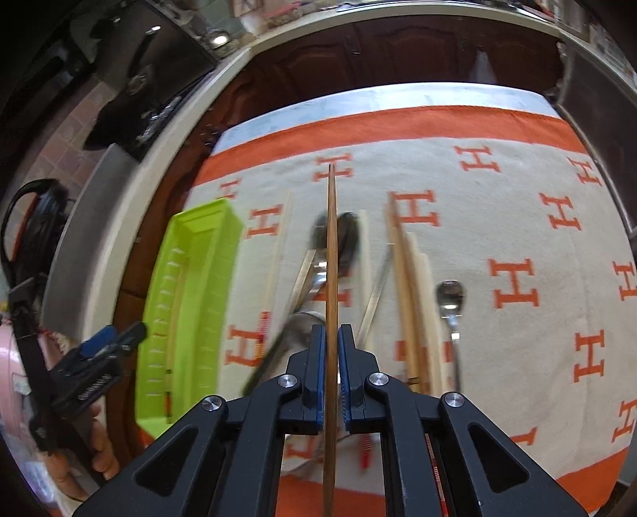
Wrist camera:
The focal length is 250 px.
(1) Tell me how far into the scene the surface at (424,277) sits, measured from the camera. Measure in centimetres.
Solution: 20.0
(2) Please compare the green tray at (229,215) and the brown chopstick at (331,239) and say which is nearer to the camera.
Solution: brown chopstick
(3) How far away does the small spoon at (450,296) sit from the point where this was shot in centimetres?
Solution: 18.2
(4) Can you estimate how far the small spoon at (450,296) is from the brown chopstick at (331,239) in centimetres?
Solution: 10.9
